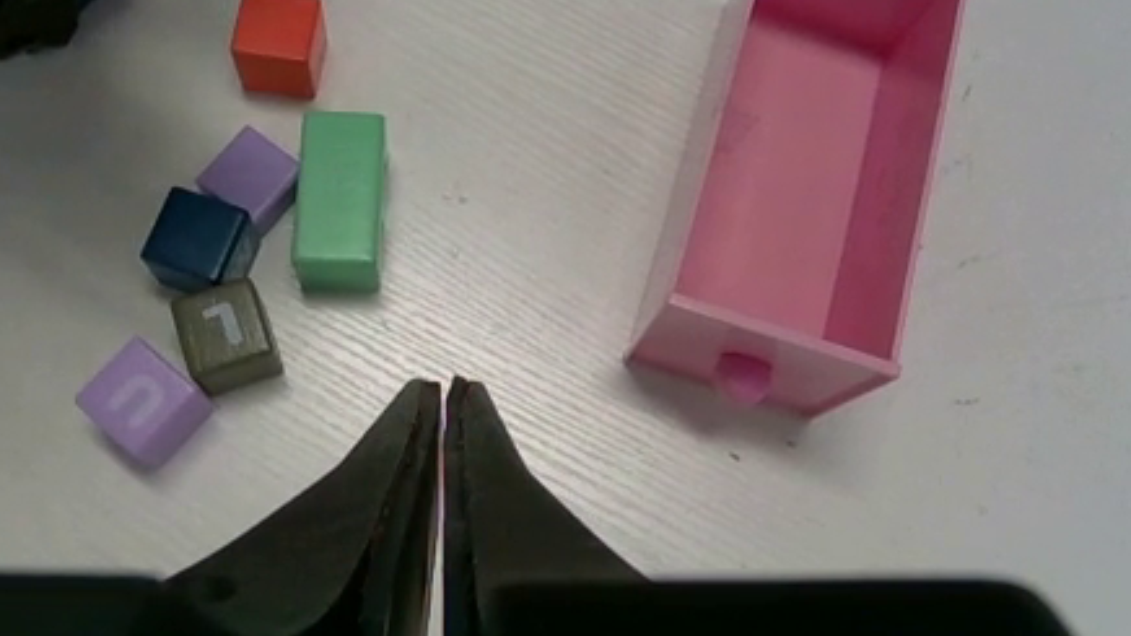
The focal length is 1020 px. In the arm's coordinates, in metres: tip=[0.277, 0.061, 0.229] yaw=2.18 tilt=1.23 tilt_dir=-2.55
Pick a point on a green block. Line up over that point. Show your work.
Green block: pixel (335, 227)
Where the gripper would land: (432, 550)
Gap right in the picture: about -0.037 m
Gap up in the picture: about 0.106 m
Picture right, in the arm's axes = (cos(yaw), sin(yaw)) = (cos(2.18), sin(2.18)) = (-0.572, 0.820)
Picture up, in the arm's axes = (-sin(yaw), cos(yaw)) = (-0.820, -0.572)
Move = gap right * picture right + gap up * picture up = -0.037 * (-0.572, 0.820) + 0.106 * (-0.820, -0.572) = (-0.066, -0.091) m
New position = tip + move = (0.277, 0.061) + (-0.066, -0.091) = (0.211, -0.030) m
Length of the move = sqrt((-0.066)^2 + (-0.091)^2) = 0.112 m
Lined up before moving (within 0.02 m)? 0.112 >= 0.02, so no
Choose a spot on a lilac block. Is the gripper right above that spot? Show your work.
Lilac block: pixel (138, 401)
Where the gripper would land: (432, 550)
Gap right in the picture: about -0.098 m
Gap up in the picture: about 0.043 m
Picture right, in the arm's axes = (cos(yaw), sin(yaw)) = (cos(2.18), sin(2.18)) = (-0.572, 0.820)
Picture up, in the arm's axes = (-sin(yaw), cos(yaw)) = (-0.820, -0.572)
Move = gap right * picture right + gap up * picture up = -0.098 * (-0.572, 0.820) + 0.043 * (-0.820, -0.572) = (0.021, -0.105) m
New position = tip + move = (0.277, 0.061) + (0.021, -0.105) = (0.298, -0.044) m
Length of the move = sqrt(0.021^2 + (-0.105)^2) = 0.107 m
Lined up (within 0.02 m)? 0.107 >= 0.02, so no
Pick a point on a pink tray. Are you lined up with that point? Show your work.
Pink tray: pixel (784, 258)
Where the gripper would land: (432, 550)
Gap right in the picture: about 0.133 m
Gap up in the picture: about 0.112 m
Picture right, in the arm's axes = (cos(yaw), sin(yaw)) = (cos(2.18), sin(2.18)) = (-0.572, 0.820)
Picture up, in the arm's axes = (-sin(yaw), cos(yaw)) = (-0.820, -0.572)
Move = gap right * picture right + gap up * picture up = 0.133 * (-0.572, 0.820) + 0.112 * (-0.820, -0.572) = (-0.168, 0.045) m
New position = tip + move = (0.277, 0.061) + (-0.168, 0.045) = (0.109, 0.106) m
Length of the move = sqrt((-0.168)^2 + 0.045^2) = 0.174 m
Lined up (within 0.02 m)? 0.174 >= 0.02, so no
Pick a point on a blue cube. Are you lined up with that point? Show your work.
Blue cube: pixel (203, 245)
Where the gripper would land: (432, 550)
Gap right in the picture: about -0.083 m
Gap up in the picture: about 0.098 m
Picture right, in the arm's axes = (cos(yaw), sin(yaw)) = (cos(2.18), sin(2.18)) = (-0.572, 0.820)
Picture up, in the arm's axes = (-sin(yaw), cos(yaw)) = (-0.820, -0.572)
Move = gap right * picture right + gap up * picture up = -0.083 * (-0.572, 0.820) + 0.098 * (-0.820, -0.572) = (-0.033, -0.124) m
New position = tip + move = (0.277, 0.061) + (-0.033, -0.124) = (0.244, -0.063) m
Length of the move = sqrt((-0.033)^2 + (-0.124)^2) = 0.128 m
Lined up (within 0.02 m)? 0.128 >= 0.02, so no
